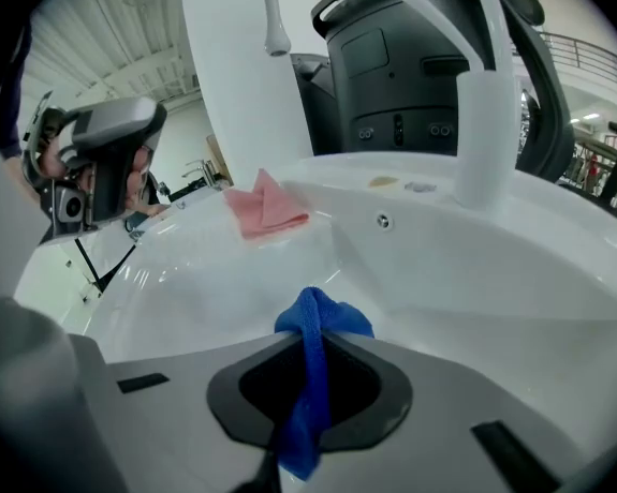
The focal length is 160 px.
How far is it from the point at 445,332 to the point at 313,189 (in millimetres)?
290

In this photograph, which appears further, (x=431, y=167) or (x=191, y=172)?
(x=191, y=172)

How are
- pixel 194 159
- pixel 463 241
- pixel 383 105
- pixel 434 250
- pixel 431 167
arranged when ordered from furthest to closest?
pixel 194 159 → pixel 383 105 → pixel 431 167 → pixel 434 250 → pixel 463 241

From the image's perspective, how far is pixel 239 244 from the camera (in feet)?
0.799

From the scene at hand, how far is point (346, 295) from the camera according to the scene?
24.2 cm

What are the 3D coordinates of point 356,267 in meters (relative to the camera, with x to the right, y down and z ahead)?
(0.075, 0.032, 0.243)

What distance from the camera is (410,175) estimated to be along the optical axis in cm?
18.4

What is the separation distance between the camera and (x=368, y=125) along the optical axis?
0.414 metres

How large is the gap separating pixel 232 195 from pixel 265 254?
0.186 m

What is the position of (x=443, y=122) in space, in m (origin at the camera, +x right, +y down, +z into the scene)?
(0.311, -0.295, 0.255)

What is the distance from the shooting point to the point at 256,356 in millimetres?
68

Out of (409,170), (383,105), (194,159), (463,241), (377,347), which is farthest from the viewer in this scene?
(194,159)

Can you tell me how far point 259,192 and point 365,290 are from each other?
0.292 metres

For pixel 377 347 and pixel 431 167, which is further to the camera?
pixel 431 167

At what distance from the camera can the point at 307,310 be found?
108 millimetres

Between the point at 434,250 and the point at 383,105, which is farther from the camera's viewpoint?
the point at 383,105

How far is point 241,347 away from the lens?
75mm

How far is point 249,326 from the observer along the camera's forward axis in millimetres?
218

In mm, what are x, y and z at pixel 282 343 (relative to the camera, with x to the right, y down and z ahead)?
(-15, 56, 85)

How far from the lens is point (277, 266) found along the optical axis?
0.243 meters

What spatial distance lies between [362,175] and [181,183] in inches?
143.28

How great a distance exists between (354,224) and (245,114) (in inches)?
15.51

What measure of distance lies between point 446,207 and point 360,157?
0.202 metres
